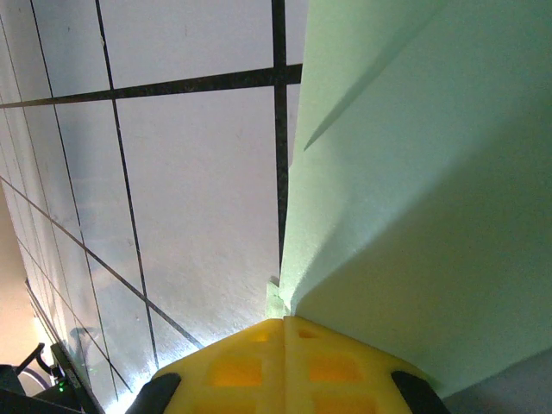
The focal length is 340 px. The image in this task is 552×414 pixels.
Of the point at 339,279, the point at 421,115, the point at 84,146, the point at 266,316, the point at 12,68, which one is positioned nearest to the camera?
the point at 421,115

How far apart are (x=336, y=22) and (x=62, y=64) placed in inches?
7.07

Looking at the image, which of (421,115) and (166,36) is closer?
(421,115)

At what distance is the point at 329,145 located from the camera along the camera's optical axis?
0.231ft

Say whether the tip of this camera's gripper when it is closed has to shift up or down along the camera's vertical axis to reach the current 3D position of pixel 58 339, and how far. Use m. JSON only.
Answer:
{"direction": "down", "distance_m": 0.149}

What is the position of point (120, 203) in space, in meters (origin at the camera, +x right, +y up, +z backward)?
(-0.077, 0.003, -0.168)

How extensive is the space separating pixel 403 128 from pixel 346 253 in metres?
0.029

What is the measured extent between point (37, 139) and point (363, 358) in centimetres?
30.3

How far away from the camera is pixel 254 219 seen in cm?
9.5

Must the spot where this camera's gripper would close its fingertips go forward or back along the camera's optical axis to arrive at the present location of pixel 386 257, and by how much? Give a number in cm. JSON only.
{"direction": "back", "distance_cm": 2.6}

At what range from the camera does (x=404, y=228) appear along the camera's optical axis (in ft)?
0.206

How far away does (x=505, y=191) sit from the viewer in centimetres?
5.0

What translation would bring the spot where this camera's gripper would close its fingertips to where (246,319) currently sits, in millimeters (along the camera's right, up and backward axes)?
(-12, -1, -17)

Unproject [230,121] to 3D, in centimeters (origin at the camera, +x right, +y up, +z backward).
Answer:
(-1.2, 2.4, -9.2)

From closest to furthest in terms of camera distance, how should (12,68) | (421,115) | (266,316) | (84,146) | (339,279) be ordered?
(421,115), (339,279), (266,316), (84,146), (12,68)

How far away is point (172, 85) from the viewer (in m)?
0.109

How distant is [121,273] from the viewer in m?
0.194

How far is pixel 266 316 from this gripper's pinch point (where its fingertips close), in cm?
1.0

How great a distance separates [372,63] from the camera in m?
0.060

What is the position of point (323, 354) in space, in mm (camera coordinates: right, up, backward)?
(10, -30, -70)

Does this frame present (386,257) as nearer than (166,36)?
Yes

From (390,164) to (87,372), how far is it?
0.416 meters

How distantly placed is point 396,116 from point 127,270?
0.556ft

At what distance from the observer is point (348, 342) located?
7.4 centimetres

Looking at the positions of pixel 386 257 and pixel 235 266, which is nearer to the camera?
pixel 386 257

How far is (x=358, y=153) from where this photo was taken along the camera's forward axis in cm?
6.6

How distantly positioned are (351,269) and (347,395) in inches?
1.00
